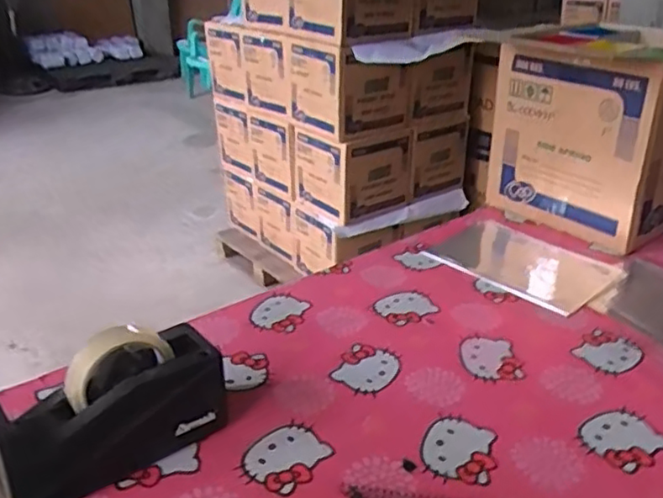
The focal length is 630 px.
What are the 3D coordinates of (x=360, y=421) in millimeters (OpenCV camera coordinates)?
(30, 179, 658)

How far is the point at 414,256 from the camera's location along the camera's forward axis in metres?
0.998

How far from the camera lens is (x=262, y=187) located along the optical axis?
275.7 centimetres

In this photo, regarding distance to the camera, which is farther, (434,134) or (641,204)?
(434,134)

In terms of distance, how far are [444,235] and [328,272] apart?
25.6 centimetres

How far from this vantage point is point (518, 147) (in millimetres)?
1107

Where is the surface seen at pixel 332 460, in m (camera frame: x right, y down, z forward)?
(0.001, 0.203, 0.611)

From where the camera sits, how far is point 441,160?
103.34 inches

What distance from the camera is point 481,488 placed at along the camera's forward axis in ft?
1.883

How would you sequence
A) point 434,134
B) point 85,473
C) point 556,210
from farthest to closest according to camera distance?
point 434,134
point 556,210
point 85,473

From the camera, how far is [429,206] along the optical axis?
8.457ft

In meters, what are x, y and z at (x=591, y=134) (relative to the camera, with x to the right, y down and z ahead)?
(0.415, -0.183, 0.991)

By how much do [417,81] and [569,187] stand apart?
1.453 metres

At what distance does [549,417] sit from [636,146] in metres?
0.476

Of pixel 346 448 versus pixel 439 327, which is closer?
pixel 346 448

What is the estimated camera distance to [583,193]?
3.366 feet

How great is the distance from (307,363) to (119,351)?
23.6 centimetres

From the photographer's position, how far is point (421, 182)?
8.479ft

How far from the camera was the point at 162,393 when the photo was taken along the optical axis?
1.928ft

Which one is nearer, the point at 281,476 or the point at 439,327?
the point at 281,476

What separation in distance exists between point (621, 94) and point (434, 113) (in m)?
1.620

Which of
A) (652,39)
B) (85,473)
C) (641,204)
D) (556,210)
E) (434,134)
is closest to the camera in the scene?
(85,473)

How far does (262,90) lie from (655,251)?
2000 mm
